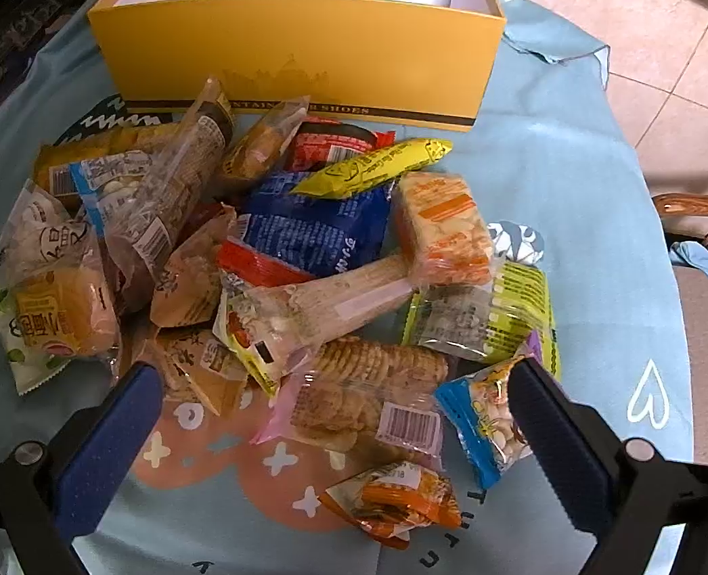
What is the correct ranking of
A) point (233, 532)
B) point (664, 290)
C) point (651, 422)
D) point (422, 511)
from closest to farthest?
1. point (422, 511)
2. point (233, 532)
3. point (651, 422)
4. point (664, 290)

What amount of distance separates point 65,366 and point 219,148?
0.615 feet

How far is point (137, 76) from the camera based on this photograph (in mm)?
290

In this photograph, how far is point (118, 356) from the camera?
0.682ft

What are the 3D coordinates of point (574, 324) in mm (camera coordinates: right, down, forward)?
(153, 29, 260)

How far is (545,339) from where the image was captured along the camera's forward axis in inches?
9.55

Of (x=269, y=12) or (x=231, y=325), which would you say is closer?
(x=231, y=325)

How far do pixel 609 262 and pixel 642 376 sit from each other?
0.303 feet

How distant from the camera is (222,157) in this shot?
26.8cm

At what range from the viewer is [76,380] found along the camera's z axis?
23.0 cm

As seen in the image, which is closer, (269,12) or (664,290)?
(269,12)

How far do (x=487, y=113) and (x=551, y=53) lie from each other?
155 millimetres

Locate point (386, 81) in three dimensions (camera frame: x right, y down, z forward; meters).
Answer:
(0.026, -0.157, 0.290)

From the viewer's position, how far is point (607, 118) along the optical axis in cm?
35.3

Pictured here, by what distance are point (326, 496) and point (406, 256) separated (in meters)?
0.148

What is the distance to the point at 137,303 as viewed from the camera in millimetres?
219

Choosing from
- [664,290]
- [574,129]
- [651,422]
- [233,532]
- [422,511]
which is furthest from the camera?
[574,129]

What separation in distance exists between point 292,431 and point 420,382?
0.072 meters

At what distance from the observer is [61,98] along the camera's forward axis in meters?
0.348

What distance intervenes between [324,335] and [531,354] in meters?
0.112

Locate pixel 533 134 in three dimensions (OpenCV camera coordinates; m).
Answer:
(0.163, -0.133, 0.332)

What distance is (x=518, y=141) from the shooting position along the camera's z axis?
32.9cm
